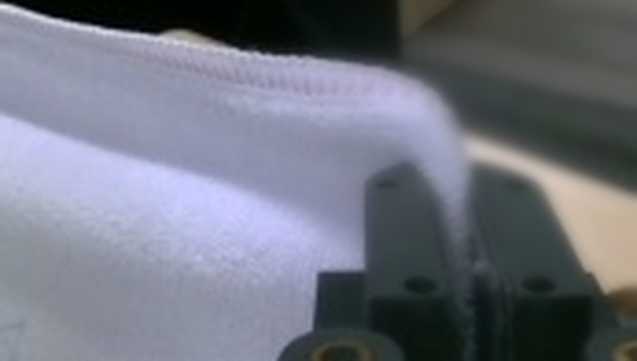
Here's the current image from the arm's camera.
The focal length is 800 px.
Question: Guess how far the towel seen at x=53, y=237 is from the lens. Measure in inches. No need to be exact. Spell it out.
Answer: Seven inches

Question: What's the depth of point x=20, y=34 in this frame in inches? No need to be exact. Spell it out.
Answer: Eight inches

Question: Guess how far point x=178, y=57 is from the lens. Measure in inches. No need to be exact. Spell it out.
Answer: Seven inches

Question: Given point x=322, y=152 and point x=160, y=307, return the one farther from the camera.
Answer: Point x=160, y=307

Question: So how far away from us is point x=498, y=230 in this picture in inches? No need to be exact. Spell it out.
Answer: Four inches

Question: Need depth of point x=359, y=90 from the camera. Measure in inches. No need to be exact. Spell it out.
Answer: Five inches

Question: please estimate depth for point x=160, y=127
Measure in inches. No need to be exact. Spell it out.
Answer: Seven inches

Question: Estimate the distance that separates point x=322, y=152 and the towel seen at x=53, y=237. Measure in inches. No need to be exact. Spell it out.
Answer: Three inches

